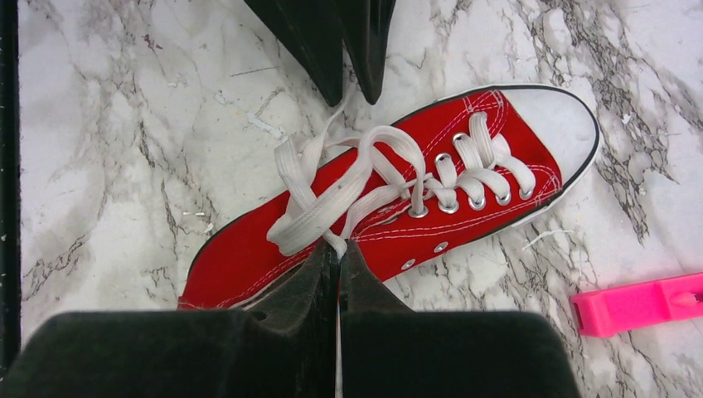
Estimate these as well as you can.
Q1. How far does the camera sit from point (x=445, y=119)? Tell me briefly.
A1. The scene depth at point (x=445, y=119) is 21.0 centimeters.

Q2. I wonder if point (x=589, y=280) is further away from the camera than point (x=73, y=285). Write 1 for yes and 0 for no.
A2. 1

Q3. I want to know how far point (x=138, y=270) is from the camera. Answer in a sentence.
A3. In this image, the depth of point (x=138, y=270) is roughly 19.9 centimeters.

